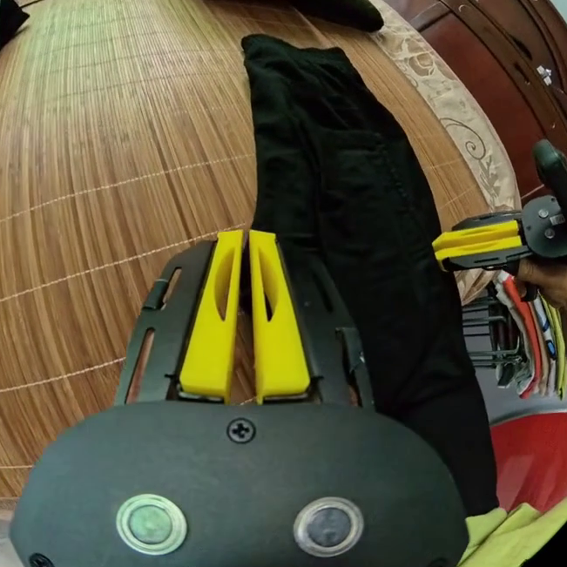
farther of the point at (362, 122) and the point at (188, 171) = The point at (362, 122).
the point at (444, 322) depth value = 323 millimeters.
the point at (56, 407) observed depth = 137 millimeters.
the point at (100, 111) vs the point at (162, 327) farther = The point at (100, 111).
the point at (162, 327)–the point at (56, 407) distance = 186 millimeters.
